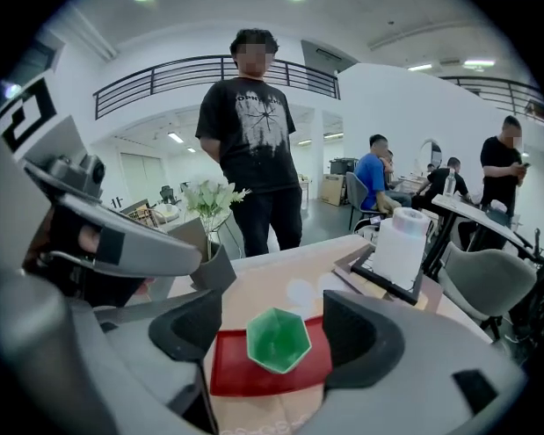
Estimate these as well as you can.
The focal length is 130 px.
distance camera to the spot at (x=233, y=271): 12 inches.
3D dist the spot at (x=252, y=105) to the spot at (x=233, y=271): 23 inches.
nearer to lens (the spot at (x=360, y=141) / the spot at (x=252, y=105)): The spot at (x=252, y=105).
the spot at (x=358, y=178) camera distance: 47 inches.
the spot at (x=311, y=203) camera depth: 116 inches.
